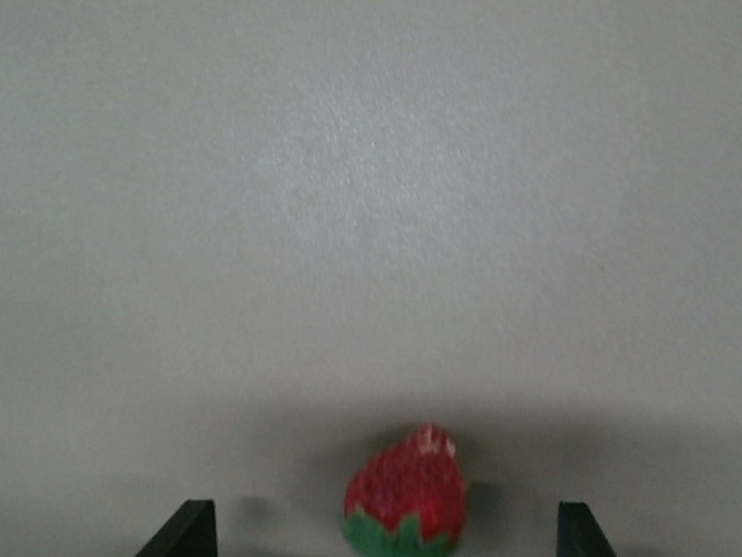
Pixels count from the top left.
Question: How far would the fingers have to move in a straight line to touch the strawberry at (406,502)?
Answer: 3.0 centimeters from the fingertips.

